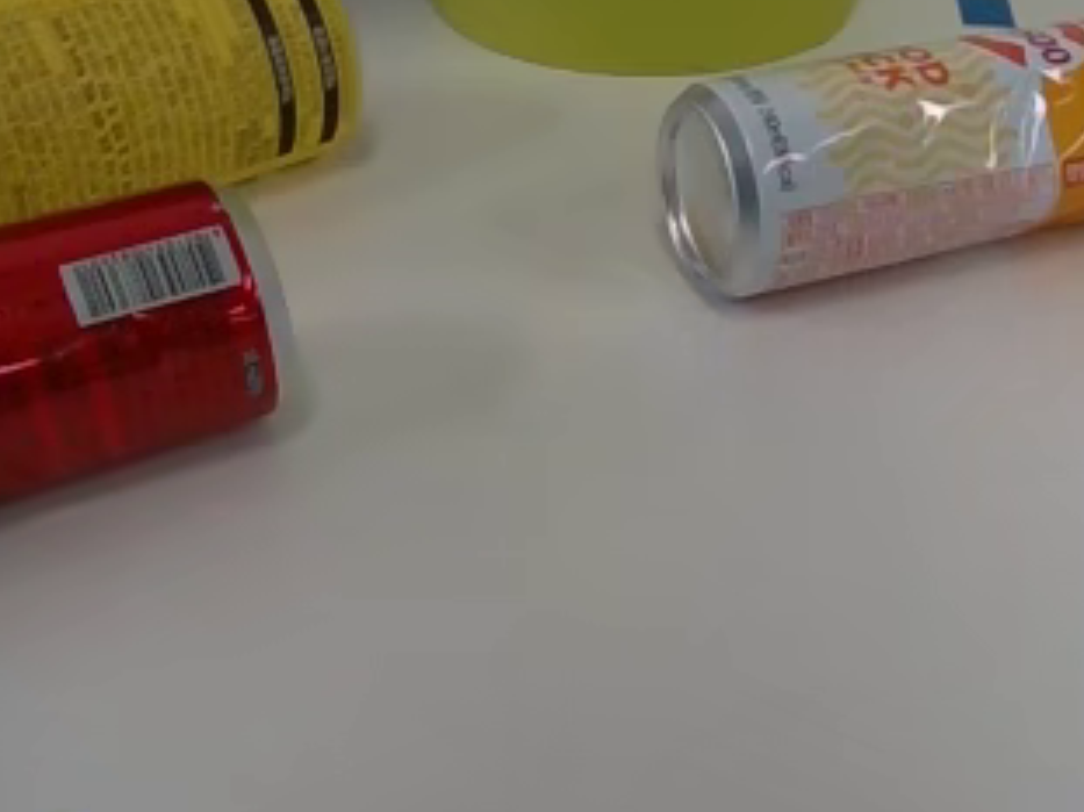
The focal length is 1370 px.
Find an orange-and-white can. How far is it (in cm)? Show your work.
Position in the image: (744, 186)
Edges: (911, 45), (952, 247)
Size in pixels = √((952 − 911)² + (247 − 45)²) = 206 px
Actual size ≈ 5.0 cm
Distance = focal length × actual size / size in pixels = 1370 × 5.0 / 206 = 33.3 cm
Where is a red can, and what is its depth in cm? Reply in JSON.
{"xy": [1, 364], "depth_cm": 25.3}
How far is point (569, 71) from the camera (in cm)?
45.2
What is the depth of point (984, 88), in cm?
33.0
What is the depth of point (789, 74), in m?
0.323
